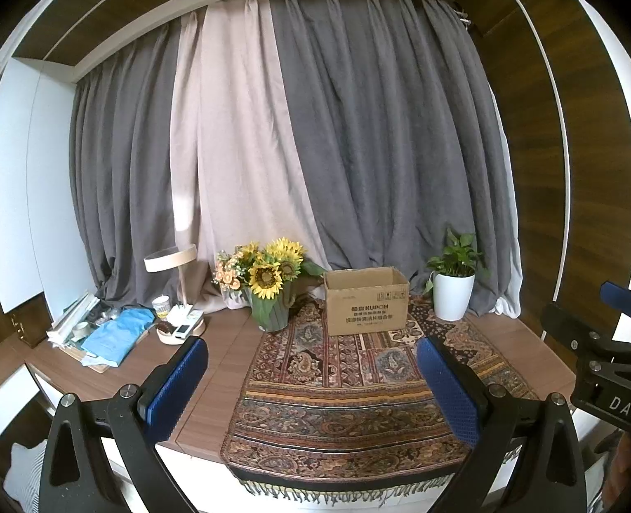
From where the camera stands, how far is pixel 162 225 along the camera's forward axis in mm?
816

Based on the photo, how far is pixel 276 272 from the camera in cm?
62.0

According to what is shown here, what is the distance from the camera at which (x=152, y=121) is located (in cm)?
69.5

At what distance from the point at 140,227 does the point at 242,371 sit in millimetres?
641

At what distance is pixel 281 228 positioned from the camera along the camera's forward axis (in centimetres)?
81.7

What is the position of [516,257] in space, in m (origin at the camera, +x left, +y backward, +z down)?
(-0.655, -0.637, -0.005)

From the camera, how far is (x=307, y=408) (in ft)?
1.445

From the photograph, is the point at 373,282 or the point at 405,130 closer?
the point at 405,130

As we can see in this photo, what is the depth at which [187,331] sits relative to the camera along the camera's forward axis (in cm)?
67.5

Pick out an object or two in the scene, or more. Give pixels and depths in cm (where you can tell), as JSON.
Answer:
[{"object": "patterned rug", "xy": [348, 381], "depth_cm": 51.1}, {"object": "lamp", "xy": [173, 266]}, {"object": "white potted plant", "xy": [453, 292], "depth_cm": 66.7}, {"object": "brown cardboard box", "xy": [367, 302], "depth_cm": 66.2}, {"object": "blue cloth", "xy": [117, 336], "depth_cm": 63.3}]

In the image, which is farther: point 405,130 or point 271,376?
point 405,130

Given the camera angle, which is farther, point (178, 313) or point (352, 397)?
point (178, 313)

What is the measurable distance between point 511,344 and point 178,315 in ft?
3.418

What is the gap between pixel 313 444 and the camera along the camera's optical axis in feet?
1.163

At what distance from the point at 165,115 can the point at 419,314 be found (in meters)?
1.129

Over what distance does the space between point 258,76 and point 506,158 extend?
2.772ft

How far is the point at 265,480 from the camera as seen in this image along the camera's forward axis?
0.979 ft

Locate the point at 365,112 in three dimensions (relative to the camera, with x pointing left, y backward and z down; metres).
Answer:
(-0.158, -0.695, -0.454)
